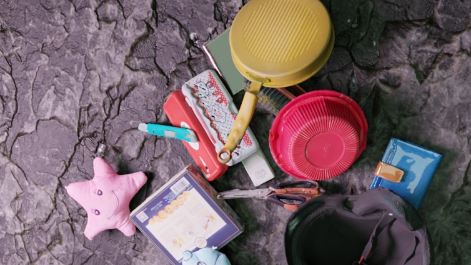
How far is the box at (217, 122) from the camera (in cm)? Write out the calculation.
Edges: (186, 82), (236, 164)
True size: about 19.8 cm
Apparent size = sqrt((236 - 186)^2 + (164 - 82)^2) = 96 px
Focal length: about 570 px
Distance from the camera = focal length * true size / apparent size = 570 * 19.8 / 96 = 117.6 cm
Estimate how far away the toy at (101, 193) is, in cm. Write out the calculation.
Edges: (95, 157), (95, 236)
True size: about 17.9 cm
Apparent size = 236 - 157 = 79 px
Distance from the camera = focal length * true size / apparent size = 570 * 17.9 / 79 = 129.2 cm
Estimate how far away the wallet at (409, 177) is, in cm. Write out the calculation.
Edges: (438, 153), (414, 207)
True size: about 11.5 cm
Apparent size = sqrt((438 - 414)^2 + (207 - 153)^2) = 59 px
Distance from the camera = focal length * true size / apparent size = 570 * 11.5 / 59 = 111.1 cm
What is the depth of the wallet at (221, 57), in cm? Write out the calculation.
Edges: (212, 39), (243, 89)
True size: about 12.1 cm
Apparent size = sqrt((243 - 212)^2 + (89 - 39)^2) = 59 px
Distance from the camera = focal length * true size / apparent size = 570 * 12.1 / 59 = 116.9 cm
